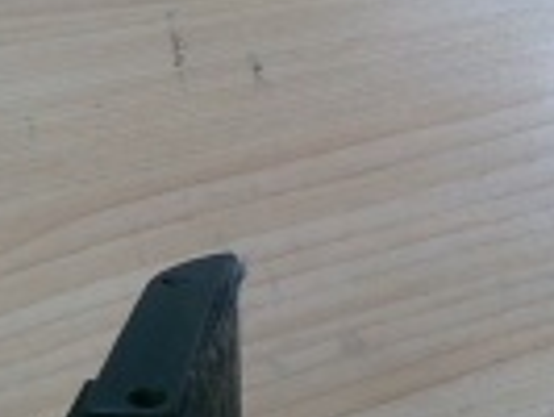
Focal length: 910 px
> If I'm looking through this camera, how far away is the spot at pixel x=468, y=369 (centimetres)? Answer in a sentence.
The estimated depth of the spot at pixel x=468, y=369 from the camera is 17.8 centimetres.
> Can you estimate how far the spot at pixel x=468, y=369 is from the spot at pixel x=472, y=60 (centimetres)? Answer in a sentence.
As the crow flies, the spot at pixel x=472, y=60 to the spot at pixel x=468, y=369 is 10.5 centimetres.
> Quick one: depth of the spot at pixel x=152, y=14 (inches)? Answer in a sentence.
The spot at pixel x=152, y=14 has a depth from the camera of 11.2 inches.
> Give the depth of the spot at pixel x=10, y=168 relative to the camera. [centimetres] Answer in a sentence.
From the lens, the spot at pixel x=10, y=168 is about 23.8 centimetres away.
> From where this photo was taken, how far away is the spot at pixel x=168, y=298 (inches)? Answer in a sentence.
The depth of the spot at pixel x=168, y=298 is 3.8 inches.
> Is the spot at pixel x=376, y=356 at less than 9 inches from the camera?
Yes.
